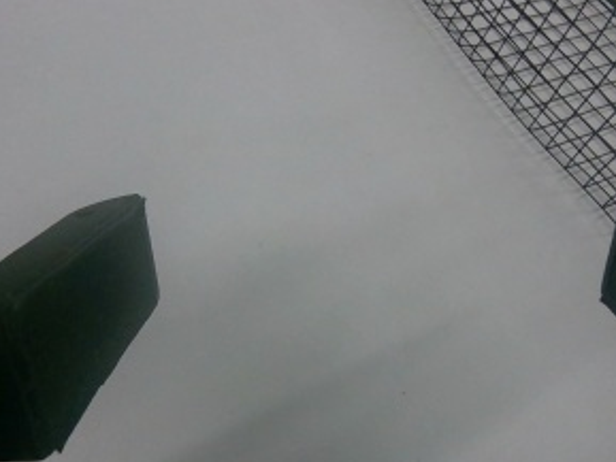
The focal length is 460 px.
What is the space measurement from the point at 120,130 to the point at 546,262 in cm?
19.8

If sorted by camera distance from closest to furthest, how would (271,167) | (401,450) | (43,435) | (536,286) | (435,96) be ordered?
(43,435) → (401,450) → (536,286) → (271,167) → (435,96)

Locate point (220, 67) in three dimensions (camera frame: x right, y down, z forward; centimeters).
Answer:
(-4.4, -8.5, 24.1)

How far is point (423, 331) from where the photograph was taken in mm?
174

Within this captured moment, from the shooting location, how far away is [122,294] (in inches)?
3.25

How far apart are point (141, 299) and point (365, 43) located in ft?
0.710

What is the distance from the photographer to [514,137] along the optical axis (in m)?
0.227

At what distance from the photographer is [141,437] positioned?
153mm

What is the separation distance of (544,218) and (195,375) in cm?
16.2

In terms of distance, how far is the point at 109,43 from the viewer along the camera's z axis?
246mm

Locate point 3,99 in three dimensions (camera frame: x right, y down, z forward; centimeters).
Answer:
(-13.9, -6.1, 22.3)

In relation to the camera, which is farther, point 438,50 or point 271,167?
point 438,50

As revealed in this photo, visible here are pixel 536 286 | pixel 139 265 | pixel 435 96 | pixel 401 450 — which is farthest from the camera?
pixel 435 96

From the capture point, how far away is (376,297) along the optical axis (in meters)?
0.180

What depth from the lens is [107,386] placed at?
16.1cm

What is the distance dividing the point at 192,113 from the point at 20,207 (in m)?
0.081

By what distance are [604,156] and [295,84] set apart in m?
0.164

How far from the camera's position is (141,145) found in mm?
213

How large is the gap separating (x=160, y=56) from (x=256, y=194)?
0.329ft

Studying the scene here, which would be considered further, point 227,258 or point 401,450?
point 227,258

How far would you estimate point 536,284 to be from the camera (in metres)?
0.186

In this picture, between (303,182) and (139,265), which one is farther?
(303,182)

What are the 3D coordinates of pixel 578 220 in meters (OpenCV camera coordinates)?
(0.125, -0.005, 0.202)
